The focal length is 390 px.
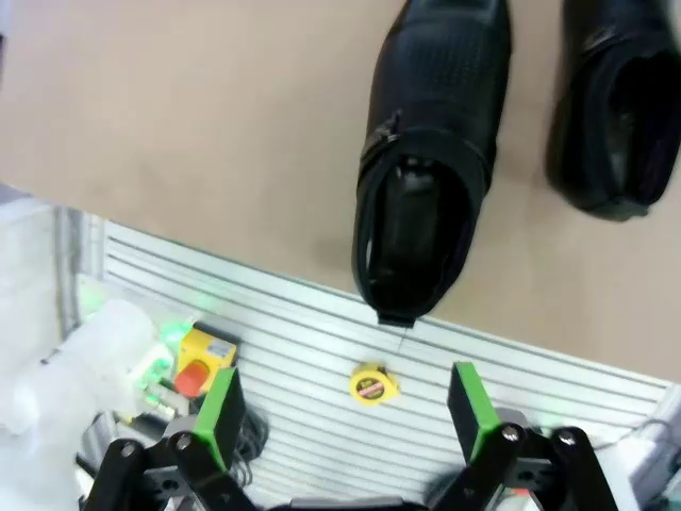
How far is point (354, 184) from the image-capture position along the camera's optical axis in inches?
11.98

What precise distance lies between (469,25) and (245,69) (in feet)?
0.587

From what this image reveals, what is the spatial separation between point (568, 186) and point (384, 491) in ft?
2.002

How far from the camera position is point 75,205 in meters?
0.359

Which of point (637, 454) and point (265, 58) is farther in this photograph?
point (637, 454)

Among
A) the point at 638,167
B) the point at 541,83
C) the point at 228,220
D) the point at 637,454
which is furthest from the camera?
the point at 637,454

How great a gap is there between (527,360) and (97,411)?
589mm

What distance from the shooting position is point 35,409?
33.0 centimetres

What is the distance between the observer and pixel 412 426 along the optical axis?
0.552 meters

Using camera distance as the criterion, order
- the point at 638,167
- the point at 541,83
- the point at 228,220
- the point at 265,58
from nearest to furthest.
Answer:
the point at 638,167 → the point at 541,83 → the point at 265,58 → the point at 228,220

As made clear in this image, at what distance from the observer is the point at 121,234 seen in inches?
20.78

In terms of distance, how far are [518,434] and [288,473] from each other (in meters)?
0.663

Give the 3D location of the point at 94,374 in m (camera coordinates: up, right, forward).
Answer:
(-0.148, -0.326, 0.426)

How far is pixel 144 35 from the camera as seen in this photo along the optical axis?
11.21 inches

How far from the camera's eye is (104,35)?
289mm

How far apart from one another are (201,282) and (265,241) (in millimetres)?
238

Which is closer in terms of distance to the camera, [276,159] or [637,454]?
[276,159]

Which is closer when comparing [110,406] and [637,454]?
[110,406]

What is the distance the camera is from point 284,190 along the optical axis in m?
0.316

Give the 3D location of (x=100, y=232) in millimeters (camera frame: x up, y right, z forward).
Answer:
(47, -382, 534)

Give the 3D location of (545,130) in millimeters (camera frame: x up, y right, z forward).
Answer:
(103, 160, 261)

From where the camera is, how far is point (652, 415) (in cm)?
46.9

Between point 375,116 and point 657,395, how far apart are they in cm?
63.2
